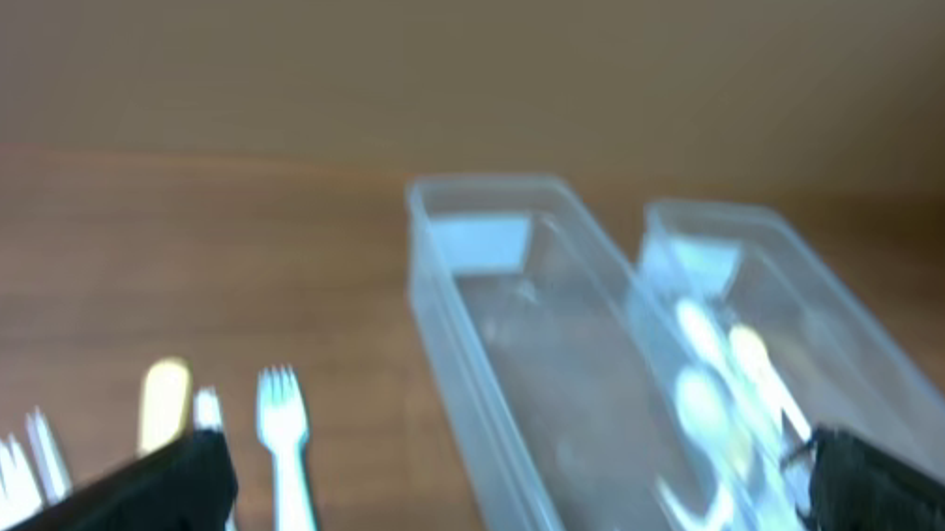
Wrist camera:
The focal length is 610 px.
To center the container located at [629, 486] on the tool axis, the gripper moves 6.9 cm to the right and 24.6 cm down.
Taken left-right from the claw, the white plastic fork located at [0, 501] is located 26.8 cm to the left.
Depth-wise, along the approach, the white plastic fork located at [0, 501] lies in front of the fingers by 14.8 cm.
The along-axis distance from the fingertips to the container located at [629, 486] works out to 21.5 cm.
